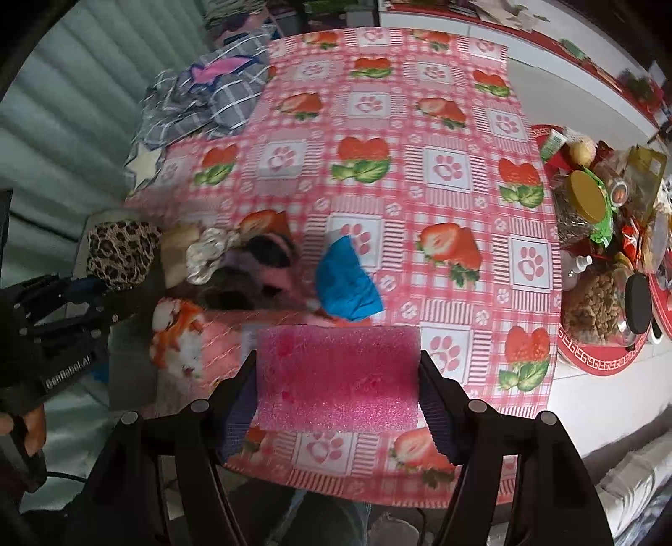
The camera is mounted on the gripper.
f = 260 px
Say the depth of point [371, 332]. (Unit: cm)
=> around 10.6 cm
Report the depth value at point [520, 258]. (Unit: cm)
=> around 26.2 cm
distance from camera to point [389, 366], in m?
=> around 0.101 m
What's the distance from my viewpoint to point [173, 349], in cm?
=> around 27.3 cm
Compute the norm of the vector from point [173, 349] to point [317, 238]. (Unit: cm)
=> around 23.0 cm
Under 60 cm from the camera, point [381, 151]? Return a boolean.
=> true
